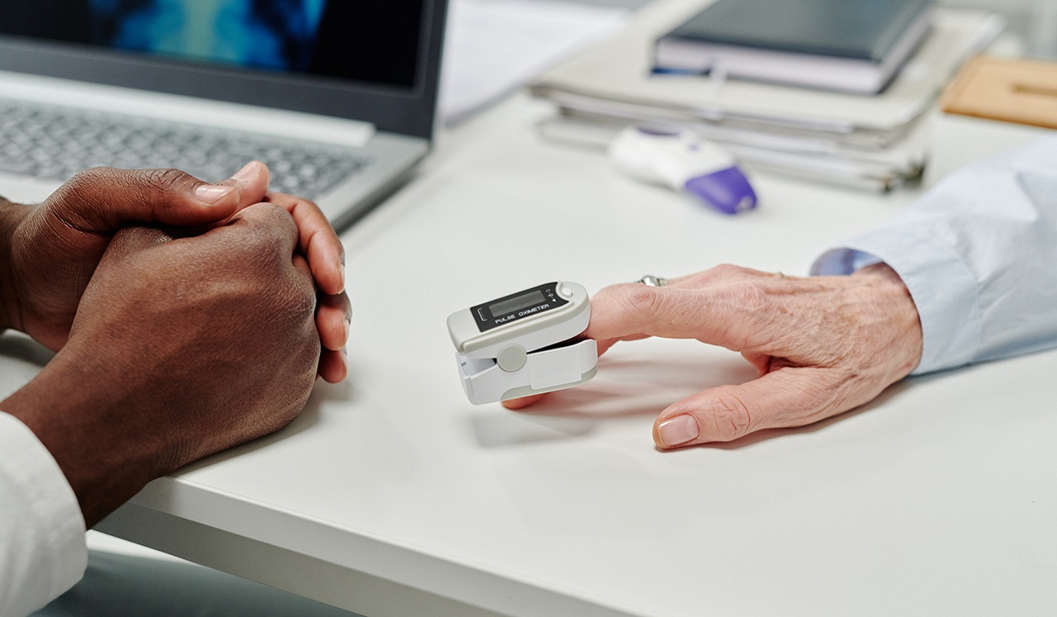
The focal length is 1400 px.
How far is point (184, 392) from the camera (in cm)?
49.1
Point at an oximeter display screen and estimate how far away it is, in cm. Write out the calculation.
Pixel: (517, 306)
Edges: (474, 319), (559, 294)
Size in the image = sqrt((559 - 474)^2 + (319 - 294)^2) = 89 px
Actual size ≈ 3.3 cm
Depth = focal length * actual size / size in the image = 1400 * 3.3 / 89 = 51.9 cm
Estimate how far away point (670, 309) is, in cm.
53.1
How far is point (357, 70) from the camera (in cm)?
73.0
